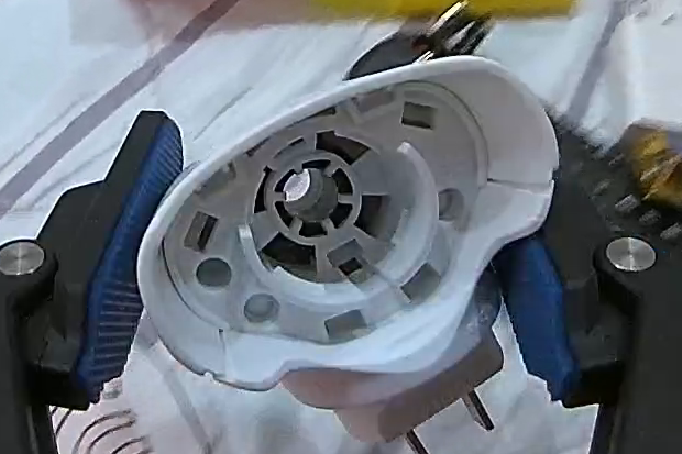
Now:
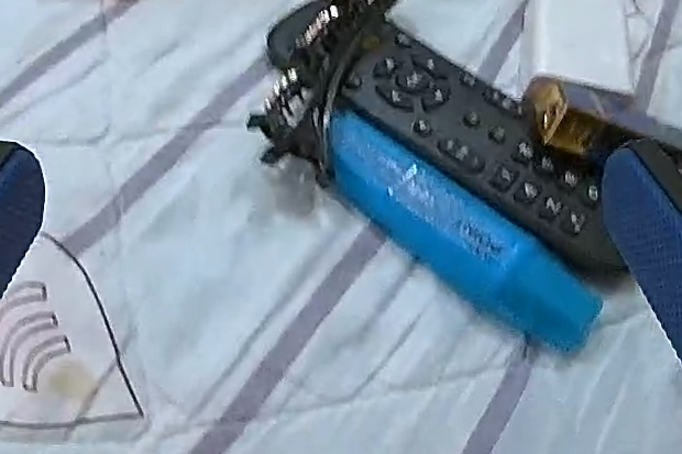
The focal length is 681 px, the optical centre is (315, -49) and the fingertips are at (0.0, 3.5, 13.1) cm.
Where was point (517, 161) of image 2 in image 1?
[620, 215]
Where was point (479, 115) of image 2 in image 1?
[580, 167]
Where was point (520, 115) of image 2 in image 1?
[618, 164]
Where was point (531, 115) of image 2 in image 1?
[631, 164]
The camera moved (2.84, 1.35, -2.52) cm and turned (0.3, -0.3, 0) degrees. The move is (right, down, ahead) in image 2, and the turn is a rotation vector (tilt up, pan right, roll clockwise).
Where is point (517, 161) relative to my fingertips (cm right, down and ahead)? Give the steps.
In image 1: (620, 215)
Lens distortion: too large to triangulate
Estimated depth ≈ 20.3 cm
Right of the camera ≈ 6.4 cm
Down from the camera ≈ 6.7 cm
From the fingertips = (right, down, depth) - fingertips = (6.4, 6.7, 20.3) - (0.0, 3.5, 13.1) = (6.4, 3.2, 7.2) cm
Between the fingers? no
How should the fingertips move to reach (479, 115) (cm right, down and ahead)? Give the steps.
In image 1: (580, 167)
Lens distortion: too large to triangulate
Estimated depth ≈ 21.6 cm
Right of the camera ≈ 5.4 cm
Down from the camera ≈ 5.5 cm
From the fingertips = (right, down, depth) - fingertips = (5.4, 5.5, 21.6) - (0.0, 3.5, 13.1) = (5.4, 2.0, 8.5) cm
Between the fingers? no
